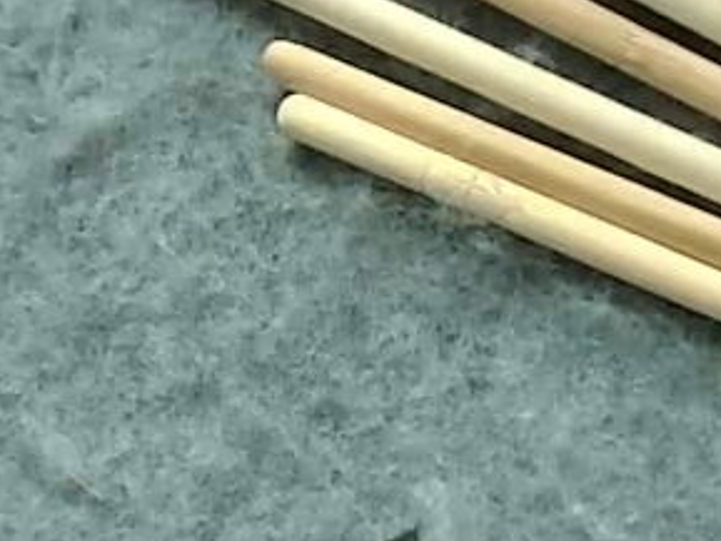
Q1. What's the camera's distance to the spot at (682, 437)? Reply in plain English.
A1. The camera is 13 cm from the spot at (682, 437).

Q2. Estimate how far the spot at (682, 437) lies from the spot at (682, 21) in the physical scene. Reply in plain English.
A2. I'd say 5 cm.

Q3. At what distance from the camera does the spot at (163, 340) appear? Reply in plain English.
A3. I'd say 15 cm.

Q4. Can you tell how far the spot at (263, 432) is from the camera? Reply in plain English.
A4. The spot at (263, 432) sits about 14 cm away.

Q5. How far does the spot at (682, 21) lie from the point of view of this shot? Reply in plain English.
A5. It's about 14 cm away.

